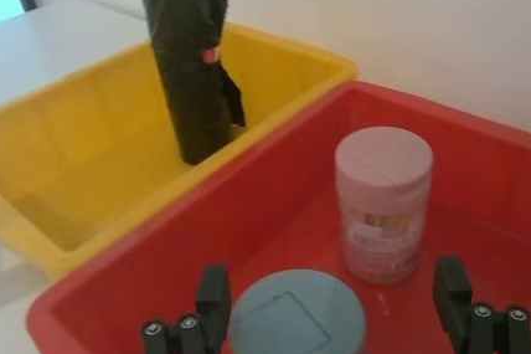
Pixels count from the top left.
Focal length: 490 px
### Nearer to camera: the red bin @ (511, 209), or the pink-lidded jar @ (385, 199)?
A. the pink-lidded jar
B. the red bin
A

### The pink-lidded jar @ (385, 199), length end to end?
A. 0.217 m
B. 0.088 m
C. 0.138 m
D. 0.056 m
B

### Teleop here, how wide is the pink-lidded jar @ (385, 199) so I can set the jaws?
A. 0.045 m
B. 0.032 m
C. 0.064 m
A

